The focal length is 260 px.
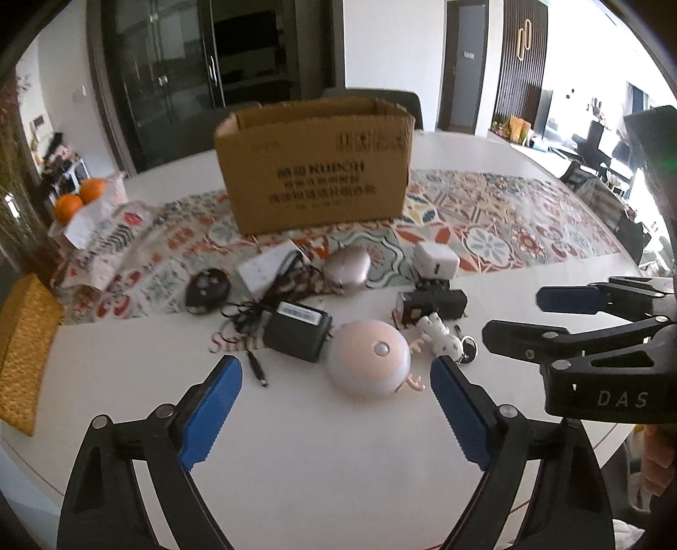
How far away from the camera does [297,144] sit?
250mm

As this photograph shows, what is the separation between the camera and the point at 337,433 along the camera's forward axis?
0.614 ft

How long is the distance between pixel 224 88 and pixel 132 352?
3.462 m

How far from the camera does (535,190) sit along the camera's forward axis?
455mm

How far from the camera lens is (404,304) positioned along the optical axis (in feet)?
0.765

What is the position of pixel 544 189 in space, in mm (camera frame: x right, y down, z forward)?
(534, -251, 468)

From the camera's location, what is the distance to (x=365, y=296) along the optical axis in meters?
0.274

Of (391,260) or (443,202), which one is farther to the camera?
(443,202)

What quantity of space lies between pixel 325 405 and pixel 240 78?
3.677 metres

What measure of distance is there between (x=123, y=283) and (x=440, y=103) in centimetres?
402.7

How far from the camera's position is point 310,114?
1.112 ft

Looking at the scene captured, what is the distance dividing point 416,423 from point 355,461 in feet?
0.195

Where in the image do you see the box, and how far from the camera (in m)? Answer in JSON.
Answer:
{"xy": [313, 169], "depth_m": 0.278}

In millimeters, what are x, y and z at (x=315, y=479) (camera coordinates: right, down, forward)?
(-16, 150, 162)

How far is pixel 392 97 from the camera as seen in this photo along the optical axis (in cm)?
72.6

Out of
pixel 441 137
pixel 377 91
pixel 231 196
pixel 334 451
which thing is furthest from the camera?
pixel 377 91

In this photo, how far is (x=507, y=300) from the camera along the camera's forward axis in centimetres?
26.3

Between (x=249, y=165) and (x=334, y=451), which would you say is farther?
(x=249, y=165)
